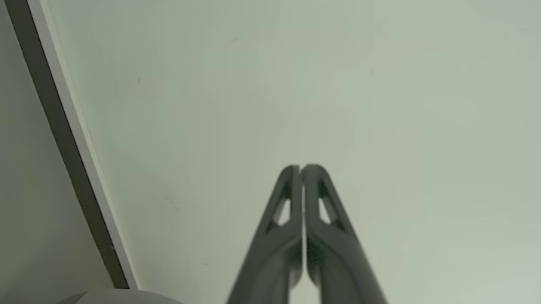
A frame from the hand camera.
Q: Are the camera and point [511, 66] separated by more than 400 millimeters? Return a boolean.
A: True
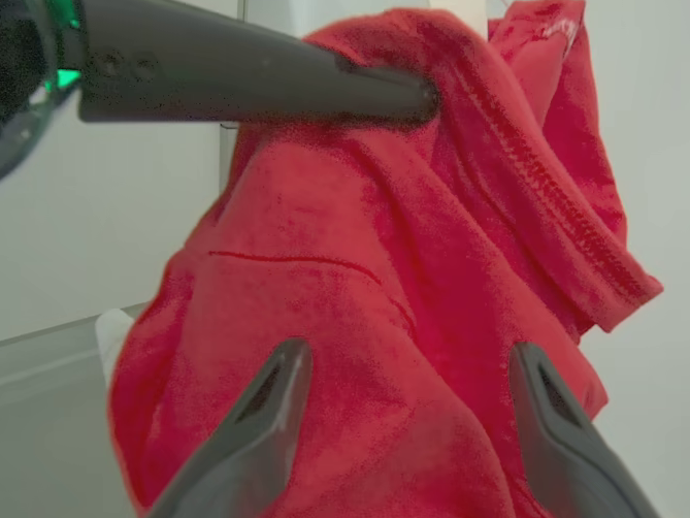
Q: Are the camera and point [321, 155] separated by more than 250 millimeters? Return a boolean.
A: False
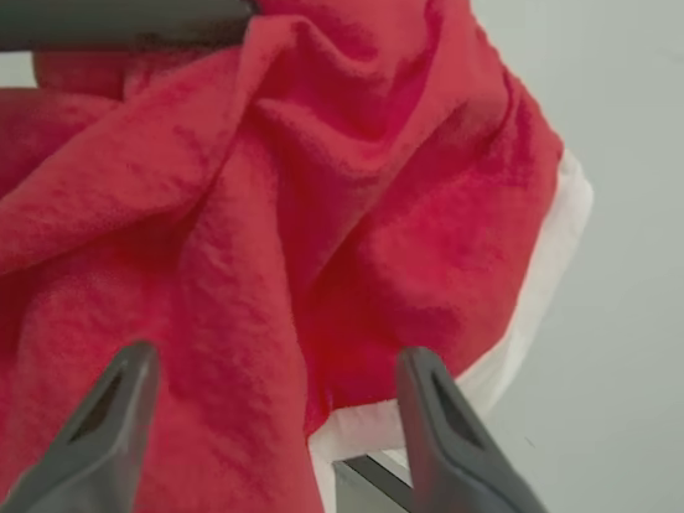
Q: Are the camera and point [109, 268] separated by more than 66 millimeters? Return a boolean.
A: True
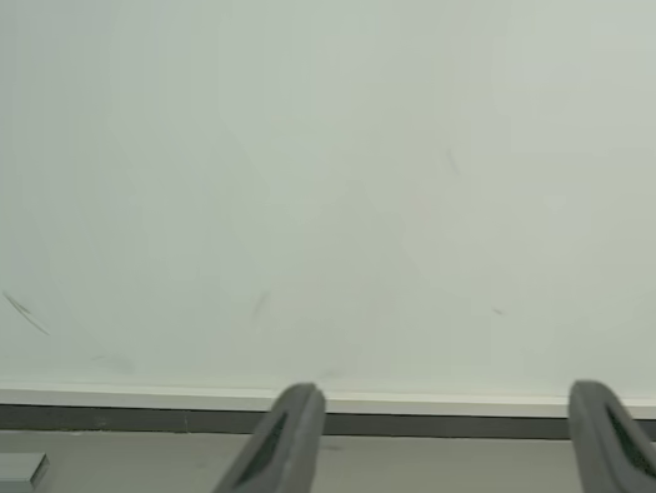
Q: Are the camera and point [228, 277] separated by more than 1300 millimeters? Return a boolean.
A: False
